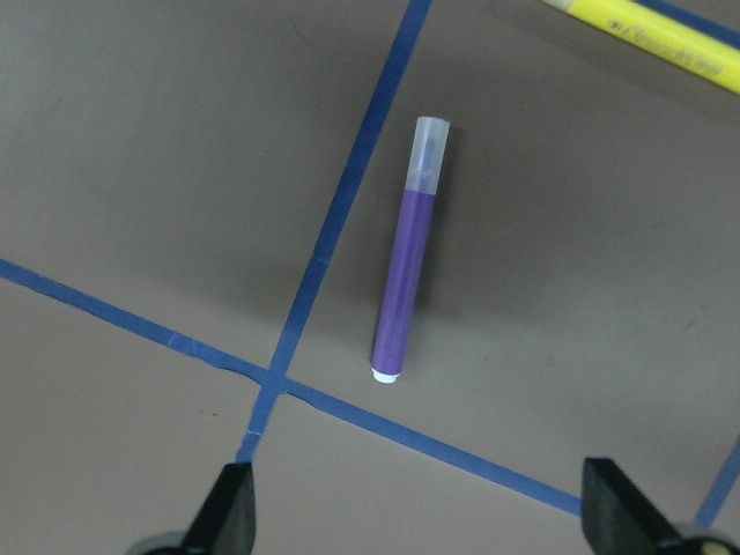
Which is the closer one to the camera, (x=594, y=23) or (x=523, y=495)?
(x=594, y=23)

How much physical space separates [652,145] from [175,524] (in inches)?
10.95

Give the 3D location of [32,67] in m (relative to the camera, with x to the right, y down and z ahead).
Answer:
(-0.152, -0.095, 0.238)

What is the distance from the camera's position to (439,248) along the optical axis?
0.777 ft

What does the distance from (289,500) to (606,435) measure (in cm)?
14.9

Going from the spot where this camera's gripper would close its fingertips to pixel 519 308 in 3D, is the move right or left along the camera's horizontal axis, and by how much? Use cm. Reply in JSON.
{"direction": "right", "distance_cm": 5.3}

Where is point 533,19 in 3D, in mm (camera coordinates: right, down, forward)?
(67, -109, 223)

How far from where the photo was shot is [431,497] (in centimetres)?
25.0

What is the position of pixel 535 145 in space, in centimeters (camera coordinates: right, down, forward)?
(7.0, -5.8, 22.9)

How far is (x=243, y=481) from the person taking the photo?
135 mm

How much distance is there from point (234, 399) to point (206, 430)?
2.0 cm

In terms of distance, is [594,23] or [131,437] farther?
[131,437]

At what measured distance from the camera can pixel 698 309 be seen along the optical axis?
0.233 meters

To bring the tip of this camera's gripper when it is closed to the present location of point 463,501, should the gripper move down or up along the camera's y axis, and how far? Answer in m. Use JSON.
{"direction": "down", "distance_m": 0.046}

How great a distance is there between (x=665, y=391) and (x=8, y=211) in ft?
1.012

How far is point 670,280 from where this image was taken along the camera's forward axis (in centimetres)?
23.3

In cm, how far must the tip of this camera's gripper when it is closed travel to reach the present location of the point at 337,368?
9.2

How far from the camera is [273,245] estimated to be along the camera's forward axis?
241mm

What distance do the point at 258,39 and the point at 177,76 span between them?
3.9 centimetres

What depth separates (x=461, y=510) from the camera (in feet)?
0.819

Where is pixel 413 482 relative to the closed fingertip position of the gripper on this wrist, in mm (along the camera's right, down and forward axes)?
(6, 37, 89)

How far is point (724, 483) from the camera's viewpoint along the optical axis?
0.241m

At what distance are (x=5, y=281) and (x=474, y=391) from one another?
0.222 meters

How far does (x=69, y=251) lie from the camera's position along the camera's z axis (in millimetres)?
247
